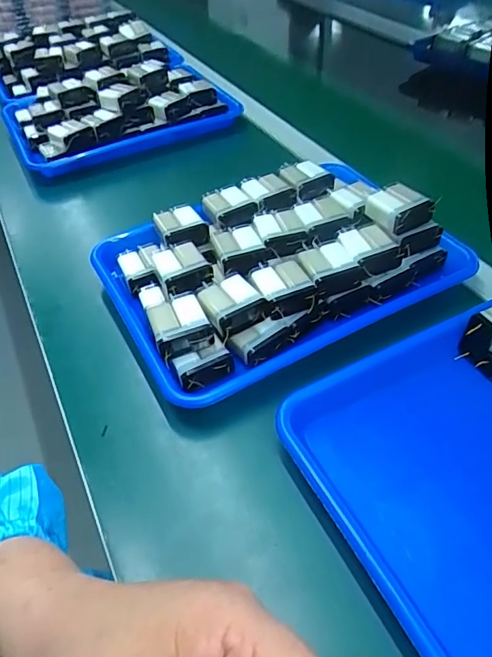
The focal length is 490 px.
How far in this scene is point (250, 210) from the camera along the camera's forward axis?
1.754ft

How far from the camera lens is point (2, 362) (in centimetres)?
209.2

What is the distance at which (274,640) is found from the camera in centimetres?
17.0

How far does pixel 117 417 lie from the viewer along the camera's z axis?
40.9cm

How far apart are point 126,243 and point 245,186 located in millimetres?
151

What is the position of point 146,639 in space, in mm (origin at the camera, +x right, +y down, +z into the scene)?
(-34, 106, 167)

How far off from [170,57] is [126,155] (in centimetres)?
32.3

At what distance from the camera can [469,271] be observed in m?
0.475

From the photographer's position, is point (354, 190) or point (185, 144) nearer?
point (354, 190)

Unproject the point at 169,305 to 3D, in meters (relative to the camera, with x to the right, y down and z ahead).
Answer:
(-0.066, -0.020, 0.421)

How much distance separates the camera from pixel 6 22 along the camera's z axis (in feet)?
3.871

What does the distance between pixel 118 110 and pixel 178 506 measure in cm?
58.6

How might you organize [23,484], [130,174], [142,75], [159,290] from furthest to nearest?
1. [142,75]
2. [130,174]
3. [159,290]
4. [23,484]

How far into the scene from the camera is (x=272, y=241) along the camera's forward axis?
1.599 feet

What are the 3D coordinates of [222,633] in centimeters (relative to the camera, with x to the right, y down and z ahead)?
(-0.8, 10.6, 17.0)

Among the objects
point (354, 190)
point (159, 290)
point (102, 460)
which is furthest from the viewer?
point (354, 190)

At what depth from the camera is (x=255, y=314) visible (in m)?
0.433

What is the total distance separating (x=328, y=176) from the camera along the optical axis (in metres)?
0.576

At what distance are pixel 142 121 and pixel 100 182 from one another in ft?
0.400

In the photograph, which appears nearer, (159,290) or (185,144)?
(159,290)

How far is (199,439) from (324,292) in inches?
6.80

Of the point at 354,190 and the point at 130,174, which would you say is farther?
the point at 130,174

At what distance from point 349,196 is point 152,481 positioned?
0.362 m
